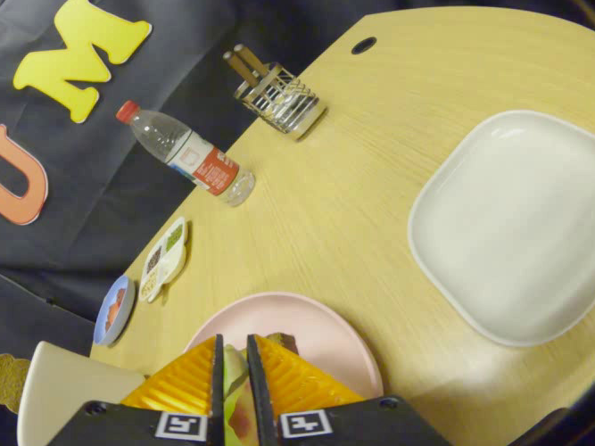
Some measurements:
Prompt: What's the camera's distance to the wooden table at (342, 186) in mm? No need to be exact. Just the number.
Response: 285

Prompt: please estimate depth for the pink plate at (324, 329)
Answer in mm. No need to be exact. Just the number.
Response: 186

Prompt: I need to know if the point at (230, 210) is closer than 790 mm to the camera. (yes/no)
Response: yes

Prompt: Now determine: the point at (194, 75) or the point at (84, 322), which is farther from the camera?
Response: point at (84, 322)

Prompt: Between the point at (465, 334) and the point at (44, 265), how much farther out is the latter in mm? No need to be exact. Just the number.
Response: 551

Prompt: From this vantage point, how far off is the point at (58, 342) in mm? No need to be exact. Just the number.
Response: 641

Prompt: 500 mm: is the point at (70, 260) farther than that from the camera? (yes/no)
Response: yes

